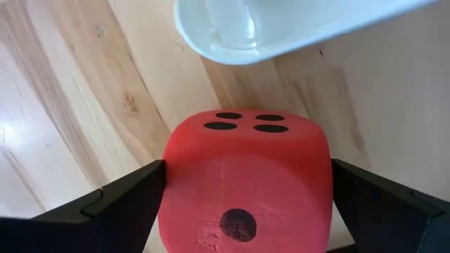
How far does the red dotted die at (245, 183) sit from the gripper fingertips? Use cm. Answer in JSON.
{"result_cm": 1.5}

